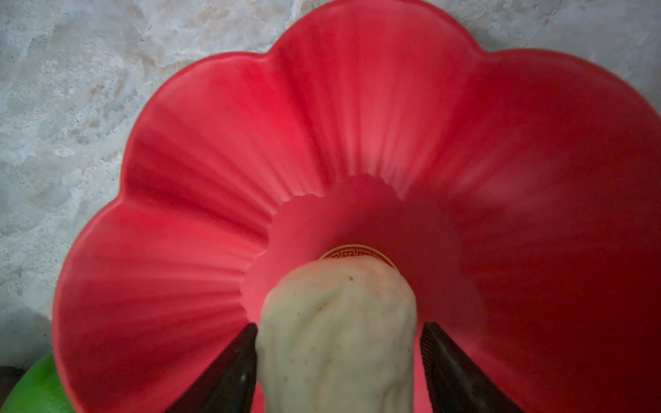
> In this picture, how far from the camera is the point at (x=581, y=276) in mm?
Approximately 95 mm
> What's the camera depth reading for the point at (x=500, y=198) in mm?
Approximately 110 mm
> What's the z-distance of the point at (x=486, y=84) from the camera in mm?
Approximately 91 mm
